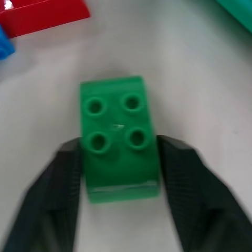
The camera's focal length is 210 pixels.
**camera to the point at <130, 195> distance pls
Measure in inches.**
Around 3.3 inches.

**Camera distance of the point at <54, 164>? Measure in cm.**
Depth: 6.9 centimeters.

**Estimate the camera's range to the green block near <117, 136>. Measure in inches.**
3.4 inches or so.

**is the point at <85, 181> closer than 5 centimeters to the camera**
nope

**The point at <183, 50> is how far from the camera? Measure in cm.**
It's 12.4 centimeters away.

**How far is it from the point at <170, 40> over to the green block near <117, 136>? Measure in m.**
Around 0.075 meters.

